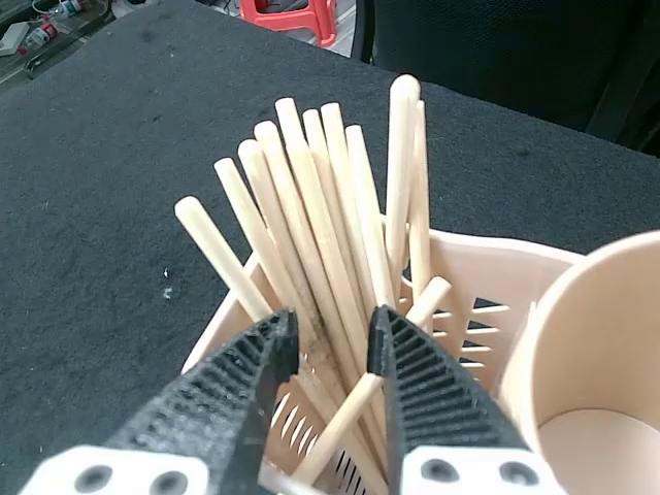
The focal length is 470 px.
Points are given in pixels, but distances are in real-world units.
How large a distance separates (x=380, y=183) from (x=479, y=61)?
0.172 meters

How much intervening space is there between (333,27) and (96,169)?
1205 mm

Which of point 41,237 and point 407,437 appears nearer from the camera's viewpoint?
point 407,437

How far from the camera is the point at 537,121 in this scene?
327 millimetres

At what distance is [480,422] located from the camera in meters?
0.086

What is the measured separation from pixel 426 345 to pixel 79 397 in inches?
9.89

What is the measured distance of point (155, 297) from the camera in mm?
306

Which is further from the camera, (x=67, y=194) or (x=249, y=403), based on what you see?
(x=67, y=194)

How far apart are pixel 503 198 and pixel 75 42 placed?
5.895ft

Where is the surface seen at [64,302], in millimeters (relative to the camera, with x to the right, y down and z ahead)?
(-174, 42, 315)

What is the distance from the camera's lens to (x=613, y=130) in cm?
41.2

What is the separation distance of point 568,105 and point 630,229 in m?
0.175

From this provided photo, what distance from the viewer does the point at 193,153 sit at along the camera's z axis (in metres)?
0.366

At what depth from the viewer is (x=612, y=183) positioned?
29.4cm

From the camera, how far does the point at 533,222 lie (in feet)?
0.949

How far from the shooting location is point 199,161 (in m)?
0.361

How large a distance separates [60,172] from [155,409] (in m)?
0.352

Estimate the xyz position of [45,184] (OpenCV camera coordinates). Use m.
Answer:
(-0.222, -0.045, 0.375)

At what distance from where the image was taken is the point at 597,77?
1.272ft

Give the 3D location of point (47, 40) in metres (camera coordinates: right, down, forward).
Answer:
(-0.989, -0.716, 1.680)

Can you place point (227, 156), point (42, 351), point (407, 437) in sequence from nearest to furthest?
1. point (407, 437)
2. point (42, 351)
3. point (227, 156)

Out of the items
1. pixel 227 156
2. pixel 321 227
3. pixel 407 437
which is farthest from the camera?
pixel 227 156
